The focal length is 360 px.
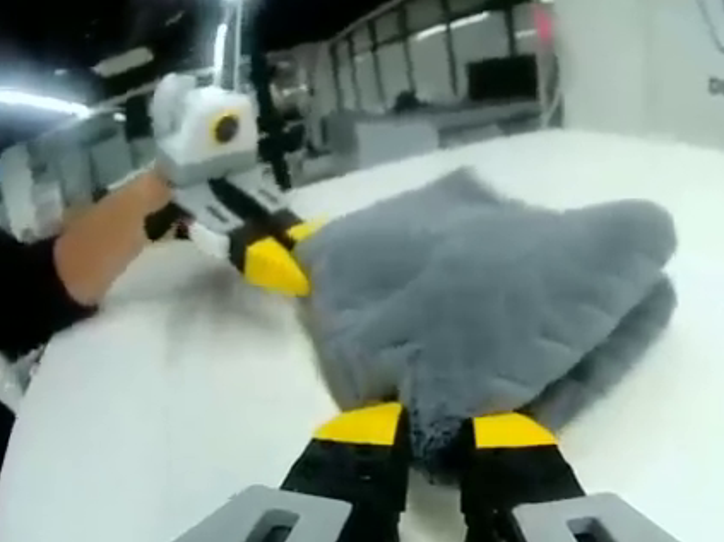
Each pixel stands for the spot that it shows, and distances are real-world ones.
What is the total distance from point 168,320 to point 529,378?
30.0 centimetres

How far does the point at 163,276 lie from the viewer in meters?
0.397

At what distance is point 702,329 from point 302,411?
0.241m

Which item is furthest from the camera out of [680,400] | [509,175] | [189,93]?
[509,175]

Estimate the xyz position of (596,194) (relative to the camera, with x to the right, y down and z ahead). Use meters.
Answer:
(0.292, -0.094, 0.381)

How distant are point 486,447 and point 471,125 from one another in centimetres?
243.3

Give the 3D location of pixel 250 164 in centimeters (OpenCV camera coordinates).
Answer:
(-10.1, -9.1, 30.4)

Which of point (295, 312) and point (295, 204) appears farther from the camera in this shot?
point (295, 204)

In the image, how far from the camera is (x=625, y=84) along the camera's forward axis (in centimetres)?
175.0

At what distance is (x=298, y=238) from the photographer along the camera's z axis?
0.256m

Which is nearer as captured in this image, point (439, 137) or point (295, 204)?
point (295, 204)

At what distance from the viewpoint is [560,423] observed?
13.3 centimetres

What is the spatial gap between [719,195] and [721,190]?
0.095 feet

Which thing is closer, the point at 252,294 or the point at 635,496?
the point at 635,496

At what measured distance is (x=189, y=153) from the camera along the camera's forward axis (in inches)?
9.70

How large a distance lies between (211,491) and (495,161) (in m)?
0.650

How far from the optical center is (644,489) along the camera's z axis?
0.297ft

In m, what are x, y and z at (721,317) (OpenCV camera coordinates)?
(0.226, 0.037, 0.146)

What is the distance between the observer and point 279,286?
9.33 inches

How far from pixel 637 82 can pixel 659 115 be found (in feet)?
0.919

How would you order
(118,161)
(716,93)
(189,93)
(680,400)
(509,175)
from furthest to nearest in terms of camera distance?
(118,161)
(716,93)
(509,175)
(189,93)
(680,400)

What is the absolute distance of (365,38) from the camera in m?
5.019

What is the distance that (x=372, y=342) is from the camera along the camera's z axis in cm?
14.2
